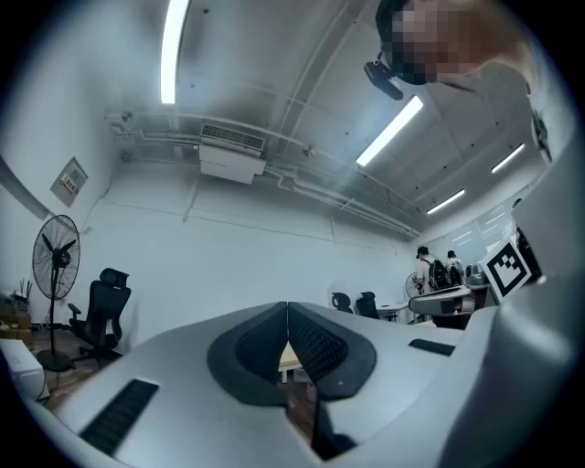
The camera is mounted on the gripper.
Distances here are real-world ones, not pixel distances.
Input: How far does the point at (262,190) sit from the point at (234,186)? A rough figure will do.
Output: 0.5 m.
Input: Find the distance between the point at (351,192) and the point at (368,260). A rough figure will do.
Output: 1.6 m.
Input: Quick one: depth of the point at (345,111)? A rough figure will do.
Output: 1.7 m.
Input: Does the camera see the point at (351,192) from a shorter distance than the point at (177,142)?
Output: No.
Input: Who's farther from the camera here, the point at (262,190) or the point at (368,260)?
Output: The point at (368,260).
